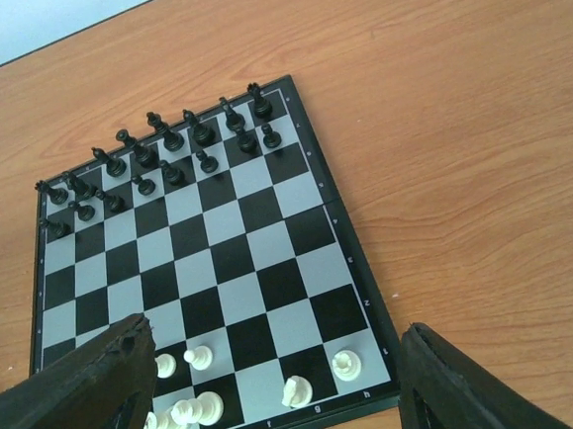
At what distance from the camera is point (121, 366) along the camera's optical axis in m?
0.075

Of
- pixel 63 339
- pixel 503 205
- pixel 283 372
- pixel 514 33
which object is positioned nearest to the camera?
pixel 283 372

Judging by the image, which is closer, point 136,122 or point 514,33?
point 514,33

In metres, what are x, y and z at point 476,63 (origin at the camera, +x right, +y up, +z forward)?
(0.162, 0.129, 0.329)

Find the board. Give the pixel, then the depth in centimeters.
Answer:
(256, 245), 29.7 centimeters

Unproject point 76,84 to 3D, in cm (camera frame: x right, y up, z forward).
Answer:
(-26.1, 16.2, 46.6)

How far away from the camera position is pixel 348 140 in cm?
33.2

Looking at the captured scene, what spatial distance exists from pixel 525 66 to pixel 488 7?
0.076 metres

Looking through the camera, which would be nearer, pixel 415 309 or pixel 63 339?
pixel 415 309

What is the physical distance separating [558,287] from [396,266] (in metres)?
0.099

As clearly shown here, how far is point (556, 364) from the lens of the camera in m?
0.234

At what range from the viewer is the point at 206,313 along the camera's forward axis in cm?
28.4

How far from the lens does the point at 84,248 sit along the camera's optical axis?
1.114ft

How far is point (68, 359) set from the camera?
66 mm

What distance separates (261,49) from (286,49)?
0.028 metres

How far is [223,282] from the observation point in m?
0.292

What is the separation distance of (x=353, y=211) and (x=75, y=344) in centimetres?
24.4

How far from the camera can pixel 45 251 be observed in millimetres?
351
